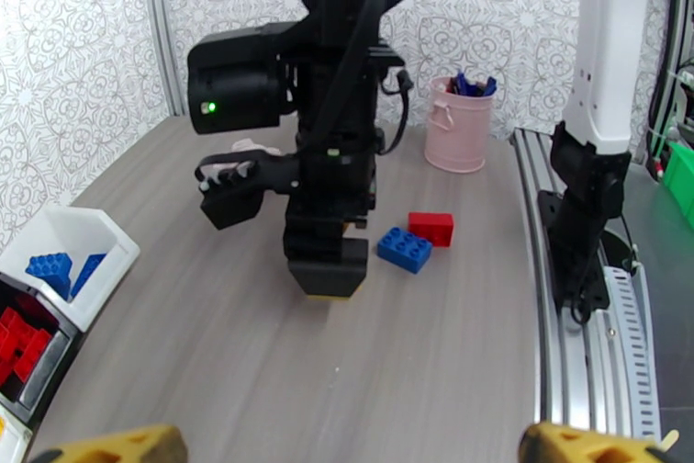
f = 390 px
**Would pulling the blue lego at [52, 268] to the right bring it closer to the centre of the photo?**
yes

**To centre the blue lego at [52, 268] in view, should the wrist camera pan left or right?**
left

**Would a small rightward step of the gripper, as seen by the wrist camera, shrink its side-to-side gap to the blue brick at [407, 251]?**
yes

